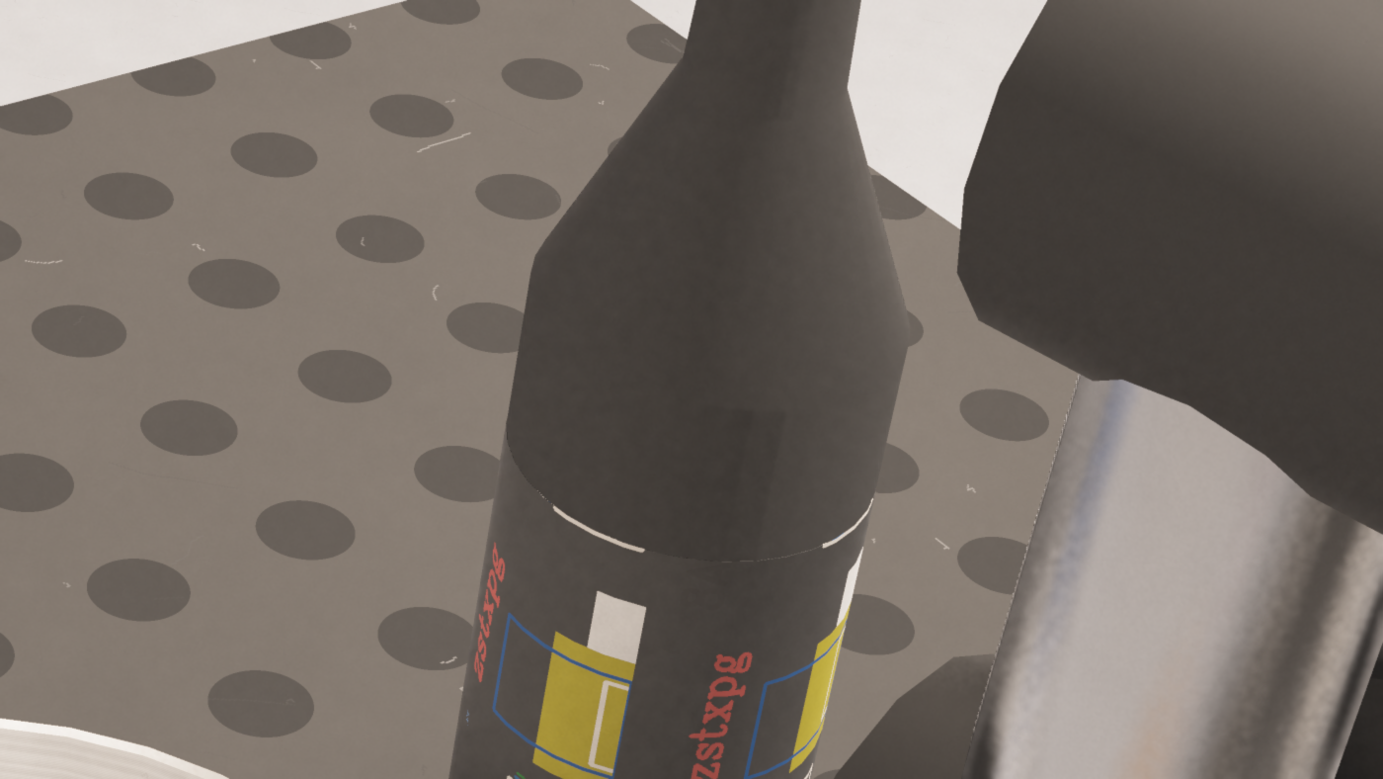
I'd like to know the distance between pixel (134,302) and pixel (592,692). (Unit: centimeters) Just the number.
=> 33.5
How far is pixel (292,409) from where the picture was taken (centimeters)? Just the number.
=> 105.2
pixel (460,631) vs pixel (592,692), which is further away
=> pixel (460,631)
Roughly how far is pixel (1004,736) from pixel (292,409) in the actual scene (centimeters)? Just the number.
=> 48.9
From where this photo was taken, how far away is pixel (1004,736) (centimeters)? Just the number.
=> 59.0
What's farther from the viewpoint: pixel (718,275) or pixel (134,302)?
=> pixel (134,302)
